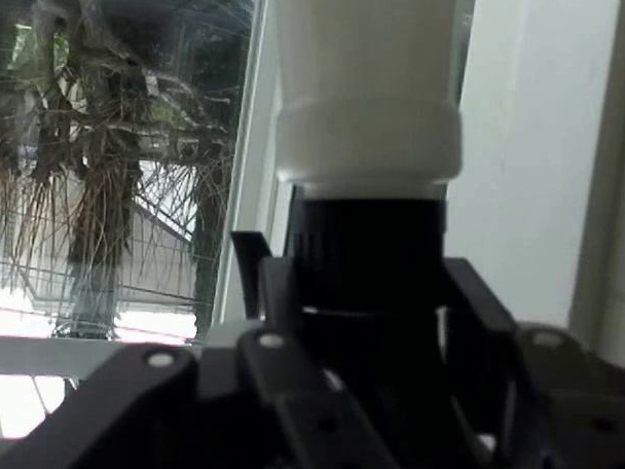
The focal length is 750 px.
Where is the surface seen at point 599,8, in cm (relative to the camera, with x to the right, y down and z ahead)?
(11.8, -9.4, 33.0)

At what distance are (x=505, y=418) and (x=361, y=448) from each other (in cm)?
2.5

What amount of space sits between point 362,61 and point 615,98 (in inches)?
8.41

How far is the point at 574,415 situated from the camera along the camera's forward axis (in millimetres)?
101

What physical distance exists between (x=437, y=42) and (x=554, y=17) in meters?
0.238

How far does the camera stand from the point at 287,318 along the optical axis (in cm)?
13.1

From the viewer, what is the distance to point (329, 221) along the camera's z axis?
0.144 meters

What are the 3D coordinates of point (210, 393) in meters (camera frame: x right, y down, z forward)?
(-0.016, 0.025, 0.117)

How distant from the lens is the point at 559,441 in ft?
0.313

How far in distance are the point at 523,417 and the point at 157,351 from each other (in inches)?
2.11

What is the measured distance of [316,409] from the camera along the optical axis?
0.099 meters

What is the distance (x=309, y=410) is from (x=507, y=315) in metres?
0.052

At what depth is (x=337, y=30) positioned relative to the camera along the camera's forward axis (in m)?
0.140

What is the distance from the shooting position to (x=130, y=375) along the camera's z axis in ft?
0.359

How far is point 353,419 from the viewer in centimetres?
9.7

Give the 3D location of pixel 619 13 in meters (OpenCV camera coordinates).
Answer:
(0.122, -0.089, 0.320)

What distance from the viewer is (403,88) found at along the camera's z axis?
141 millimetres
